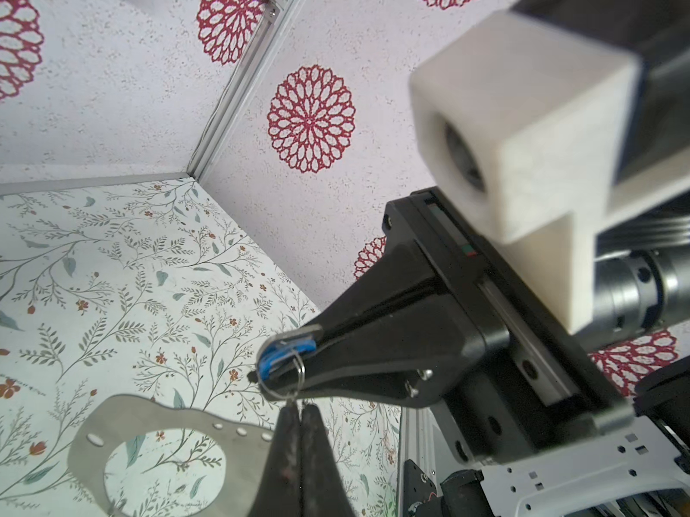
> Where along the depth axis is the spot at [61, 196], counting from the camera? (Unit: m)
0.382 metres
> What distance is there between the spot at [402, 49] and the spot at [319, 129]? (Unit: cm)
20.9 centimetres
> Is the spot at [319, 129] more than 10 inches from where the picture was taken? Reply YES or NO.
YES
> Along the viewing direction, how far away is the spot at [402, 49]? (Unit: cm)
58.0 centimetres
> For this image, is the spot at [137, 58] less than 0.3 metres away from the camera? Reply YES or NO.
NO
